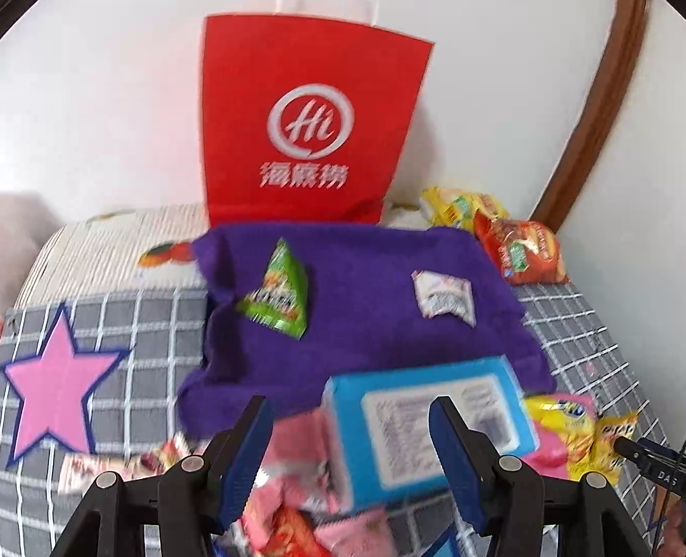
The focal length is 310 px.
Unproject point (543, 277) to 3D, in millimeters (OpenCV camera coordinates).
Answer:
(312, -12, 420)

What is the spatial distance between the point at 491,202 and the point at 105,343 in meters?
0.578

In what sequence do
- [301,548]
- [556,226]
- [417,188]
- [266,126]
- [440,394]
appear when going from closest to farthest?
[301,548]
[440,394]
[266,126]
[417,188]
[556,226]

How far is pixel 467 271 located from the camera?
15.12 inches

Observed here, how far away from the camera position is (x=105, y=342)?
9.23 inches

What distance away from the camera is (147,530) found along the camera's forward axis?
13.4 cm

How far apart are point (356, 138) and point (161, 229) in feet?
0.897

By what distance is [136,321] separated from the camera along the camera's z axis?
0.258 m

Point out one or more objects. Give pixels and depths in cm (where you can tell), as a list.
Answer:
- purple towel (367, 324): 30.8 cm
- blue box (421, 427)

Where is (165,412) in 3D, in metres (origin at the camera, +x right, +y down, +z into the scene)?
(-0.144, 0.102, 0.206)

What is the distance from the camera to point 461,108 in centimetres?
43.5

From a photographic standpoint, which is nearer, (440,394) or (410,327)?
(440,394)

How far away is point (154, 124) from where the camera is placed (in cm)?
33.0

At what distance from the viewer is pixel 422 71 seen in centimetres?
26.9

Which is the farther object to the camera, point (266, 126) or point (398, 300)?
point (398, 300)

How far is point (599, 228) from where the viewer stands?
50.6cm

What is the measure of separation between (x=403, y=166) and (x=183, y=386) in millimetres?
452

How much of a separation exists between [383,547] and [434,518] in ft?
0.169
